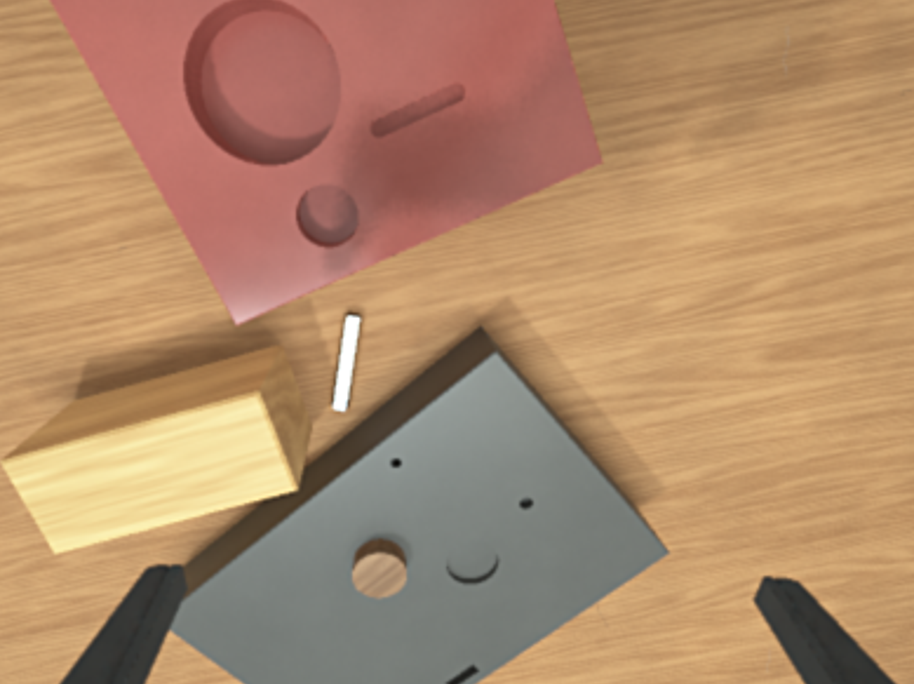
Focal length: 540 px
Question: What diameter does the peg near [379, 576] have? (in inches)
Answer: 0.9

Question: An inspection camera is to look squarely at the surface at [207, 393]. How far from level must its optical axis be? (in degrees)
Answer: 1

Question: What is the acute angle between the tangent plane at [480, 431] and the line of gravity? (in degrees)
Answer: 90

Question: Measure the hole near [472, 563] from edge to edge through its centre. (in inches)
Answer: 0.9

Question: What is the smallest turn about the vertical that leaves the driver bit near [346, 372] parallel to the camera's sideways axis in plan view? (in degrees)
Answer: 78

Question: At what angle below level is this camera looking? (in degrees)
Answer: 69

